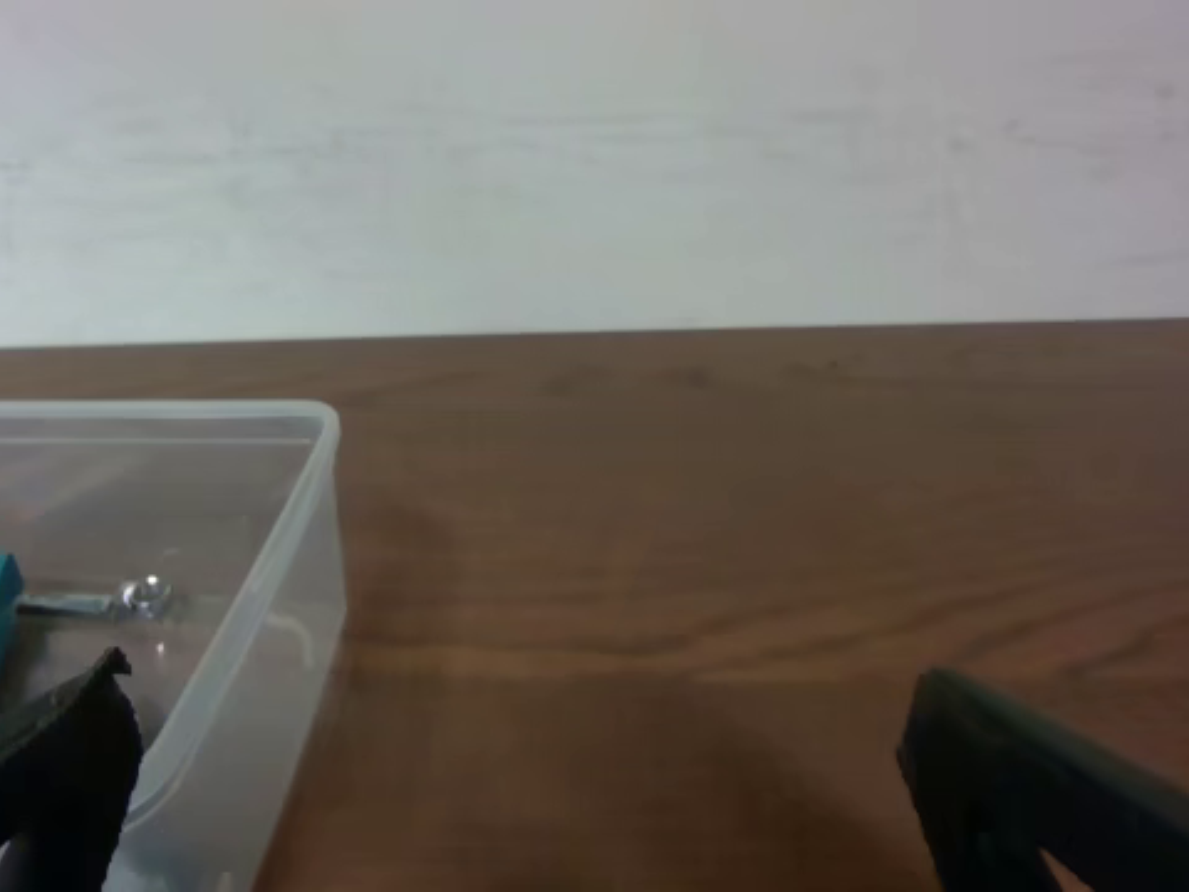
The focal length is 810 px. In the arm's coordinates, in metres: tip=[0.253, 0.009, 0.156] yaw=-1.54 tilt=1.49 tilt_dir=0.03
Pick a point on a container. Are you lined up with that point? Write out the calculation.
Container: at (127, 491)
Spot straight below the gripper: below the image
Error right in the image ≈ -0.169 m
Error up in the image ≈ 0.215 m
Image right, in the arm's axes = (cos(yaw), sin(yaw)) = (cos(-1.54), sin(-1.54)) = (0.031, -1.000)
Image up, in the arm's axes = (-sin(yaw), cos(yaw)) = (1.000, 0.031)
Move = error right · image right + error up · image up = -0.169 · (0.031, -1.000) + 0.215 · (1.000, 0.031) = (0.210, 0.176) m
New position = tip + move = (0.253, 0.009) + (0.210, 0.176) = (0.463, 0.185) m
Distance to move = √(0.210² + 0.176²) = 0.274 m
Lined up (within 0.02 m)? 0.274 ≥ 0.02, so no
